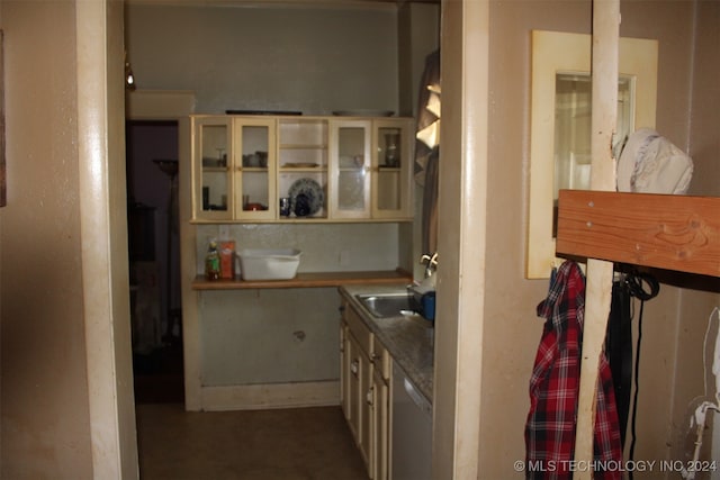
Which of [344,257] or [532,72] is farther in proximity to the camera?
[344,257]

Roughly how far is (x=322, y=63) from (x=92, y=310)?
3.01 meters

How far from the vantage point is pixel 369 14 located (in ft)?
12.8

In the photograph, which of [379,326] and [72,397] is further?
[379,326]

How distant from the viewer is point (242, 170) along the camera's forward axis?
368cm

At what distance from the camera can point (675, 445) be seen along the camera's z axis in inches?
60.1

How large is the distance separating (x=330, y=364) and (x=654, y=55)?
3.12 metres

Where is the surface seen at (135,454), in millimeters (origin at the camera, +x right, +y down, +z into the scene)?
(-545, 522, 1418)

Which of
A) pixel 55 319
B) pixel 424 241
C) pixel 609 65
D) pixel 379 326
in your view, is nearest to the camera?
pixel 609 65

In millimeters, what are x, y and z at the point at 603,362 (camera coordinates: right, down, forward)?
(529, 266, 1267)

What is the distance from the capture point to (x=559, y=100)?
4.70 ft

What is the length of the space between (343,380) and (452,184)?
2620mm

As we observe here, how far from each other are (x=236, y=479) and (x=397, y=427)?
1.17 meters

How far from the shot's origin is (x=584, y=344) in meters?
1.10

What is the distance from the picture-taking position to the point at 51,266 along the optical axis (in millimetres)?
1229

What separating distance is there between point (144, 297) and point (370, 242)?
254cm

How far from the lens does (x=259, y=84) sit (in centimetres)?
388

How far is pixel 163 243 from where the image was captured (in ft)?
19.5

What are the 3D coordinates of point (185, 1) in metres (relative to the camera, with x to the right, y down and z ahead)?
(-1.12, -1.53, 3.73)

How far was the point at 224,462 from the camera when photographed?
3.21 metres

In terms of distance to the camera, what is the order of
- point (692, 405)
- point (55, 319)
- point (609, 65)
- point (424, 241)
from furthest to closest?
point (424, 241), point (692, 405), point (55, 319), point (609, 65)

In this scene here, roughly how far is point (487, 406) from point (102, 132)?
1.06 m
